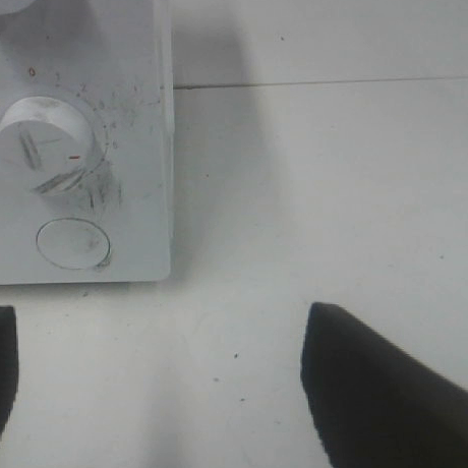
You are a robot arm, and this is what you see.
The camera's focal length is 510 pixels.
To touch the timer knob at pixel x=43, y=141, the robot must shift its gripper 4.1 cm to the left, 2.9 cm up and 8.4 cm forward.
Horizontally, the round door button at pixel x=73, y=242 is offset from the gripper to the left.
The fingertips would draw even with the round door button at pixel x=73, y=242 after a forward move of 12.2 cm.
